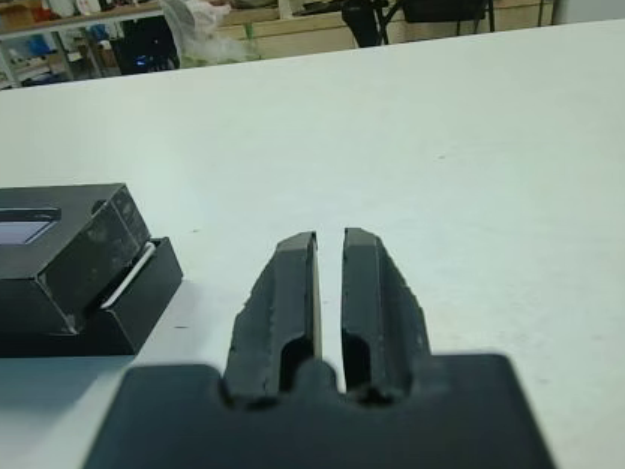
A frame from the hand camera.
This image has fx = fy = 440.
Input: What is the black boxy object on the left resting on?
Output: It is resting on the white tabletop.
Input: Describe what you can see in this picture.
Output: A dark two-fingered gripper points out over a mostly empty white table with a black boxy object on the left, and a cluttered room is visible in the background.
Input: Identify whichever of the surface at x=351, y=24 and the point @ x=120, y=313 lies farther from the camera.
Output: surface at x=351, y=24
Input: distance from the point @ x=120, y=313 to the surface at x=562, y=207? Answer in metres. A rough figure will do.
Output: 0.19
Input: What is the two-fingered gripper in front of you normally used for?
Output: It is used for grasping and holding objects.
